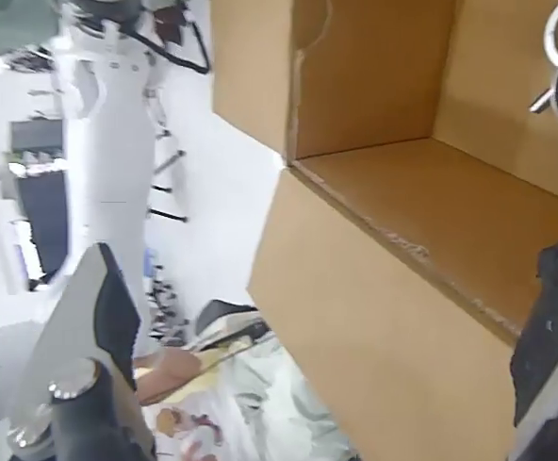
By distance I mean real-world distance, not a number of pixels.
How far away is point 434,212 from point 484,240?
40 millimetres

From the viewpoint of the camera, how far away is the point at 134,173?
1.639 ft

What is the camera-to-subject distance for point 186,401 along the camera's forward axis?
113.1 cm

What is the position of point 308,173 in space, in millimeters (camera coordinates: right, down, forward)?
(20, -43, 342)

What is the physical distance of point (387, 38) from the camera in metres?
0.343

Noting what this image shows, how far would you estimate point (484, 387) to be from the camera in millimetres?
206

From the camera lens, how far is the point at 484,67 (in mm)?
341

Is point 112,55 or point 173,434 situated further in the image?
point 173,434

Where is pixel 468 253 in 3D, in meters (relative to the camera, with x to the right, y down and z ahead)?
(0.107, 0.013, 0.247)

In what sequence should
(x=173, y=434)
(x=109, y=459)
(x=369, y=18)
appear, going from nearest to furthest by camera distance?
1. (x=109, y=459)
2. (x=369, y=18)
3. (x=173, y=434)

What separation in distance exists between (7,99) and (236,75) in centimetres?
637.8

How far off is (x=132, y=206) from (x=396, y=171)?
301 millimetres

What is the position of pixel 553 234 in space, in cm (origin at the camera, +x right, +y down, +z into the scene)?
(17.3, 0.3, 26.3)

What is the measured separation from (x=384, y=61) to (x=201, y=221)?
2906 millimetres

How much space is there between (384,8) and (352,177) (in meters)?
0.133

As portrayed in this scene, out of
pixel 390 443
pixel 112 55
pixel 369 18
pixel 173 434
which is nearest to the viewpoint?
pixel 390 443

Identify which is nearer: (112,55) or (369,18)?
(369,18)

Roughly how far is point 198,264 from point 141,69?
9.793ft

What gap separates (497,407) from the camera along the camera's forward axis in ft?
0.660

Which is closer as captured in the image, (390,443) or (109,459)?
(109,459)

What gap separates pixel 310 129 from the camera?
0.354 m

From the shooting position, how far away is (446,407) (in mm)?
227

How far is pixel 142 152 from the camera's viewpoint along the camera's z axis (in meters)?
0.497
